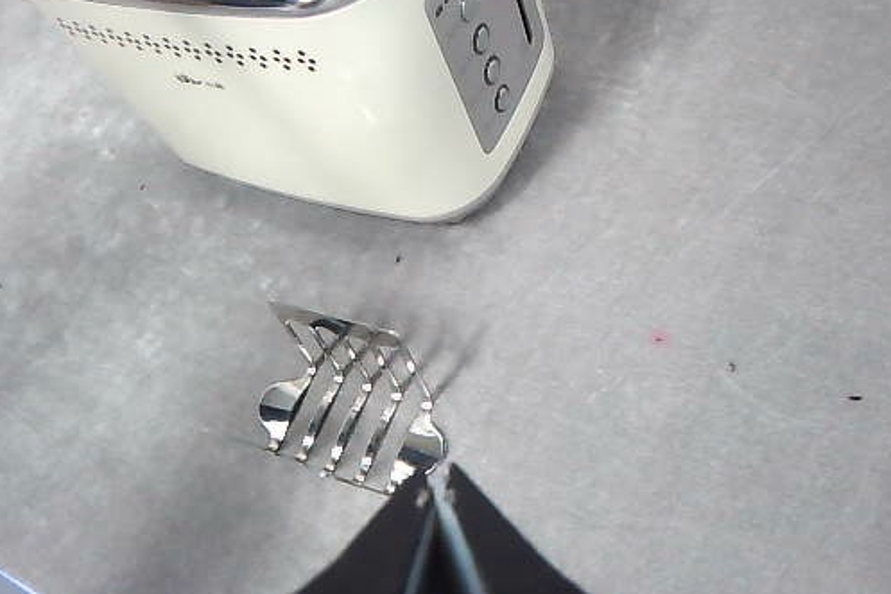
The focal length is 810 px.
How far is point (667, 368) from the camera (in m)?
0.392
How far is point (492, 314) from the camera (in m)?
0.435
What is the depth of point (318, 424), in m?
0.437
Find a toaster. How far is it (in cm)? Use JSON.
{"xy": [334, 54], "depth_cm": 34.2}
